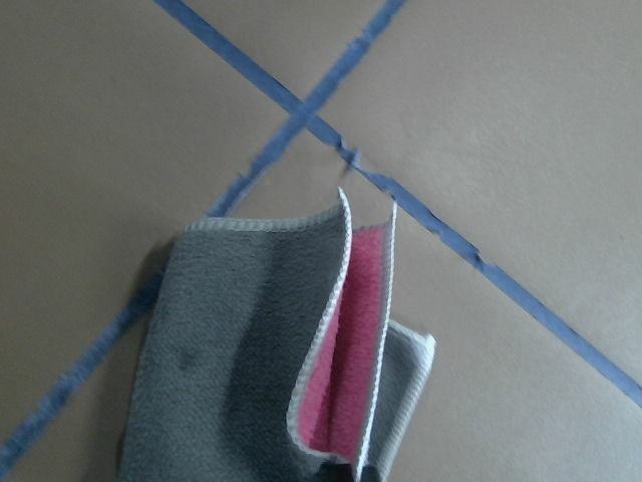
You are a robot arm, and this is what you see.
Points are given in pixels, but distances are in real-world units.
distance from point (15, 459) to point (317, 267) is roughly 6.1 inches
distance from point (2, 419) to point (65, 188) is roughly 4.1 inches
distance from point (527, 391) to point (617, 278) is roughly 3.8 inches
The distance from the camera to point (65, 188) comes out to 8.5 inches.
Looking through the camera, point (15, 459) is about 7.8 inches away.
Between point (617, 278) and point (276, 210), the lens is nearest to point (276, 210).
